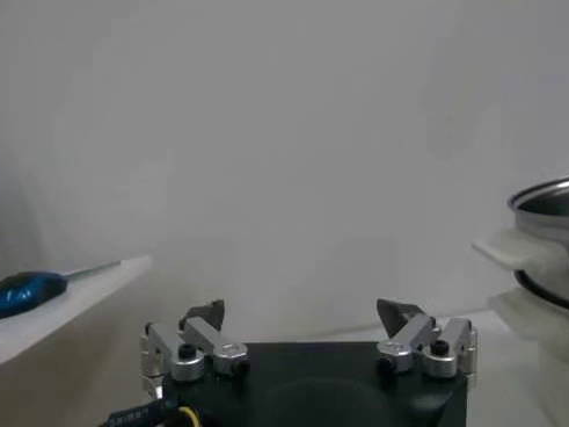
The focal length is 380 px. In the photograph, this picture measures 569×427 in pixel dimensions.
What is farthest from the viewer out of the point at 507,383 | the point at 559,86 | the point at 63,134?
the point at 63,134

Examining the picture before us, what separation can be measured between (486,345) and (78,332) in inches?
27.46

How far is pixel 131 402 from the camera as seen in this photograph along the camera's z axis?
0.72m

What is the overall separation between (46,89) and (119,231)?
0.28 metres

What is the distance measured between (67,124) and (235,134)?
301 millimetres

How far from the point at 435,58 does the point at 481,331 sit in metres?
0.42

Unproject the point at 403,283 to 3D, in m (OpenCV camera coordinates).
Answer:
(0.199, 0.117, 0.636)

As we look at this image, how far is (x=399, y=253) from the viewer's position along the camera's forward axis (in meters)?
0.63

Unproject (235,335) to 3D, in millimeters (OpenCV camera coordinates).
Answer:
(-88, 219, 681)

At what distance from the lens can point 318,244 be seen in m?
0.64

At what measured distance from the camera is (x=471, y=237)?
61.4 centimetres

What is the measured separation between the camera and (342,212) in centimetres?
63.1

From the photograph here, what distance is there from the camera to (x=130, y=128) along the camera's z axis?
649 mm

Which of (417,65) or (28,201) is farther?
(28,201)

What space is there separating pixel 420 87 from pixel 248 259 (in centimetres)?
39.3

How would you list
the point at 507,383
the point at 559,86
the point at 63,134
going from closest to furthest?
the point at 507,383, the point at 559,86, the point at 63,134

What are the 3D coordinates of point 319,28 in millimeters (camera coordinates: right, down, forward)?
(54, -290, 600)

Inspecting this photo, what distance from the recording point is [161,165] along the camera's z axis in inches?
25.65

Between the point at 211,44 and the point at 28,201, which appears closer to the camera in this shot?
the point at 211,44

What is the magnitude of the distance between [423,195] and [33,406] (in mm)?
845

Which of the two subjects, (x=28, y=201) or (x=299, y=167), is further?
(x=28, y=201)

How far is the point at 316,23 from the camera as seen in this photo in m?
0.60

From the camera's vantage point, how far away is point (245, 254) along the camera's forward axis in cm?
65.8
